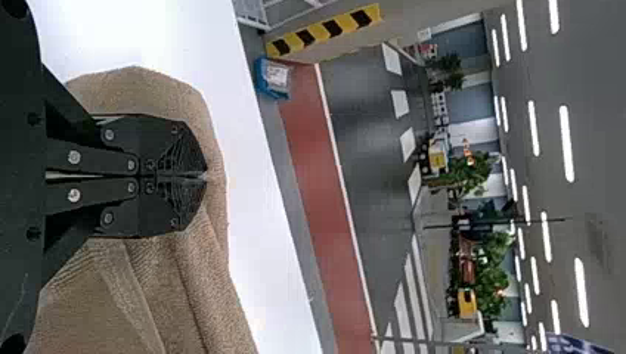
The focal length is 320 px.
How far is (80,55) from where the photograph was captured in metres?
0.318

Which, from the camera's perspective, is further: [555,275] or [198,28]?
[555,275]

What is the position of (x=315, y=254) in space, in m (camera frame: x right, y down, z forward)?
(0.016, 0.601, 2.437)

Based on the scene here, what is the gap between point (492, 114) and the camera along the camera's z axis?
12.752 metres

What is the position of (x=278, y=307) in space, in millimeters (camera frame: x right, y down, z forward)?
(-60, 228, 551)

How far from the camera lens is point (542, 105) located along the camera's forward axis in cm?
630.8

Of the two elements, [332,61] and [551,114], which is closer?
[332,61]

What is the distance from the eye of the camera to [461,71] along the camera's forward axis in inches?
504.64

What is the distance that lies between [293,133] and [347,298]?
1589 mm

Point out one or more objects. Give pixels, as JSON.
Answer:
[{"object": "towel", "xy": [148, 295]}]

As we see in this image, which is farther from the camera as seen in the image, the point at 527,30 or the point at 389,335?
the point at 527,30

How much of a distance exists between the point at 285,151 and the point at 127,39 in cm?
189.1

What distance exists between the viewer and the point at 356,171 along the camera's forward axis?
11.992 feet

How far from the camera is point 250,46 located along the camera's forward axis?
2016mm

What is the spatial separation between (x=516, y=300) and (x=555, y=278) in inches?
222.91

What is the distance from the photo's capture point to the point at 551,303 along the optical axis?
7995mm

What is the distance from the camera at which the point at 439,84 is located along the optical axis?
13217mm

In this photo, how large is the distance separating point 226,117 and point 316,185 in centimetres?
216.9
